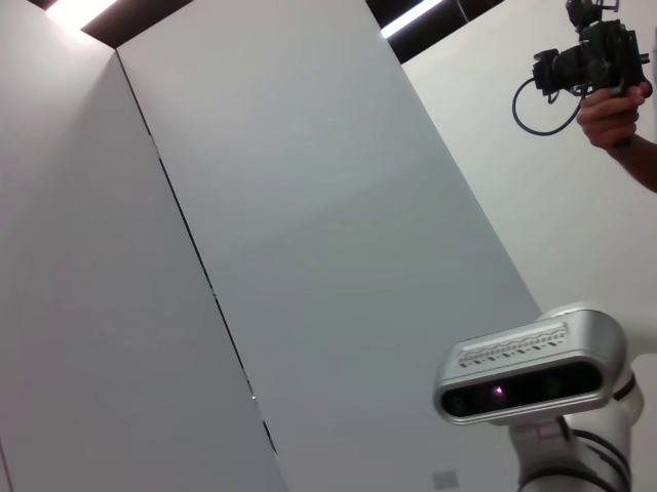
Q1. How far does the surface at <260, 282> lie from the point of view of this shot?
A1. 936 millimetres

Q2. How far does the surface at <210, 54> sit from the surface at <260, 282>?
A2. 385 millimetres

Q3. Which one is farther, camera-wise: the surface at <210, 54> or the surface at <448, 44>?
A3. the surface at <448, 44>

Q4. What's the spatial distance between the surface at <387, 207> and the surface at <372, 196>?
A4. 29 millimetres

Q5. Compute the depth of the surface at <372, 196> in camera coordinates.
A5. 890 millimetres

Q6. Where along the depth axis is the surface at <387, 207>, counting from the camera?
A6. 880 millimetres

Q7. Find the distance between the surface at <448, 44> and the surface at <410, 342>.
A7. 2059 millimetres

